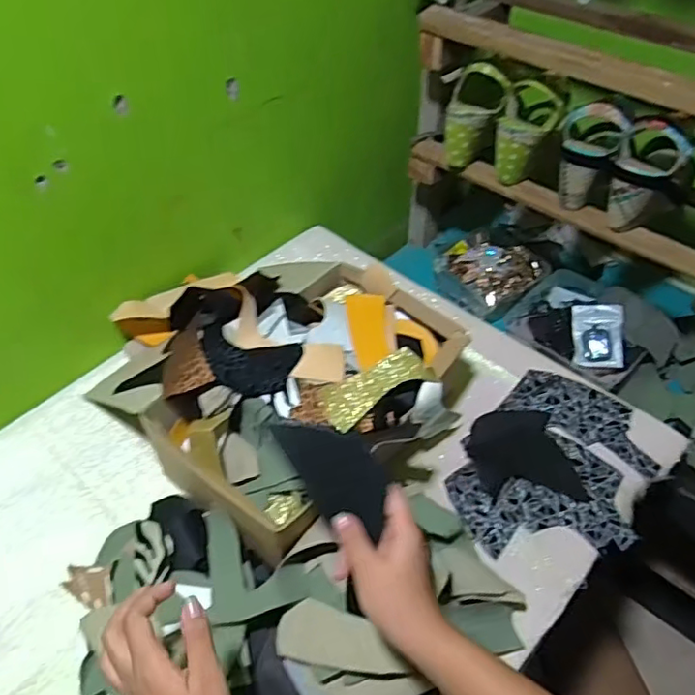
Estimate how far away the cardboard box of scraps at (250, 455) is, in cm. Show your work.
Edge pixels: (175, 486), (409, 293)
Real size across the view ~ 34.5 cm
Size in pixels = sqrt((409 - 175)**2 + (486 - 293)**2) = 303 px
Focal length ~ 600 px
Distance = focal length * real size / size in pixels = 600 * 34.5 / 303 = 68.3 cm
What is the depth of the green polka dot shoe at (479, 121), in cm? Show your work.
Edge pixels: (492, 63), (451, 169)
Real size across the view ~ 16.6 cm
Size in pixels = sqrt((492 - 451)**2 + (169 - 63)**2) = 114 px
Distance = focal length * real size / size in pixels = 600 * 16.6 / 114 = 87.4 cm
